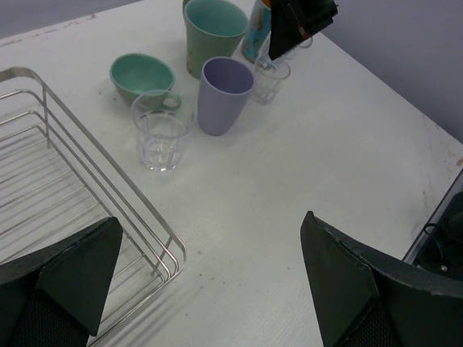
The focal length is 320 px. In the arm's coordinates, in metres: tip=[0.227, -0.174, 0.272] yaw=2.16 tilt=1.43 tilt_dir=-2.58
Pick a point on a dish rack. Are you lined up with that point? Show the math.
Dish rack: at (39, 178)
Where the gripper would land if lowered straight down: (168, 331)
Offset right in the image ≈ -0.187 m
Offset up in the image ≈ 0.179 m
Image right, in the arm's axes = (cos(yaw), sin(yaw)) = (cos(2.16), sin(2.16)) = (-0.556, 0.831)
Image up, in the arm's axes = (-sin(yaw), cos(yaw)) = (-0.831, -0.556)
Move = offset right · image right + offset up · image up = -0.187 · (-0.556, 0.831) + 0.179 · (-0.831, -0.556) = (-0.045, -0.255) m
Target = tip + move = (0.227, -0.174) + (-0.045, -0.255) = (0.182, -0.429) m
Distance to move = √((-0.045)² + (-0.255)²) = 0.259 m
Lined up (within 0.02 m)? 0.259 ≥ 0.02, so no
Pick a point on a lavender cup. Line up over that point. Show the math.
Lavender cup: at (225, 80)
Where the gripper would land if lowered straight down: (168, 331)
Offset right in the image ≈ 0.049 m
Offset up in the image ≈ 0.344 m
Image right, in the arm's axes = (cos(yaw), sin(yaw)) = (cos(2.16), sin(2.16)) = (-0.556, 0.831)
Image up, in the arm's axes = (-sin(yaw), cos(yaw)) = (-0.831, -0.556)
Move = offset right · image right + offset up · image up = 0.049 · (-0.556, 0.831) + 0.344 · (-0.831, -0.556) = (-0.313, -0.151) m
Target = tip + move = (0.227, -0.174) + (-0.313, -0.151) = (-0.086, -0.325) m
Distance to move = √((-0.313)² + (-0.151)²) = 0.348 m
Lined up already (within 0.02 m)? 0.348 ≥ 0.02, so no
